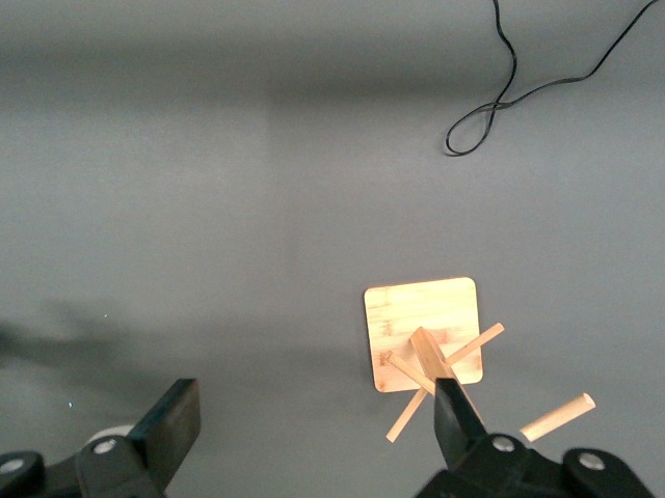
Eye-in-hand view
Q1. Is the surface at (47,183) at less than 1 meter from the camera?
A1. Yes.

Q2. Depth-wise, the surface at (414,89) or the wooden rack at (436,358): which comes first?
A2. The wooden rack at (436,358).

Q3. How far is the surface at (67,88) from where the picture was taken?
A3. 0.583 meters.

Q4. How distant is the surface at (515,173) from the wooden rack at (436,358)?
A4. 0.294 meters.

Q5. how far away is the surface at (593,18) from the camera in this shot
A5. 0.548 meters.

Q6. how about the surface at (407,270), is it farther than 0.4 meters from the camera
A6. Yes.

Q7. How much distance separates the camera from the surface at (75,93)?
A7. 0.583 meters.

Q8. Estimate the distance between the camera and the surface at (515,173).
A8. 0.573 meters.

